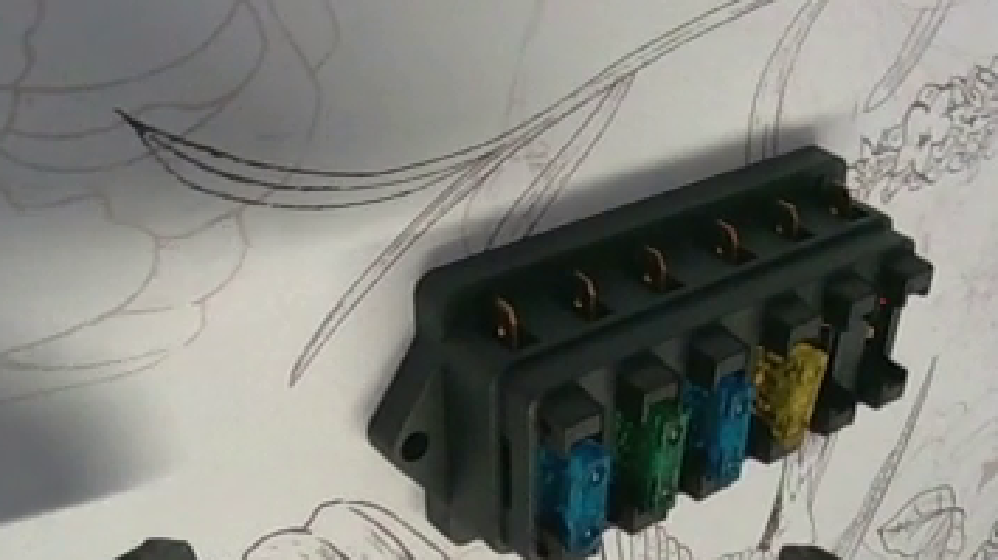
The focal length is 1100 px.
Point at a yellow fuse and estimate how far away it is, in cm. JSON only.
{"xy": [788, 384], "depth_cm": 18.8}
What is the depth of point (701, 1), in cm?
18.0
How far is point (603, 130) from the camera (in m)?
0.181
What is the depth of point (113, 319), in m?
0.146
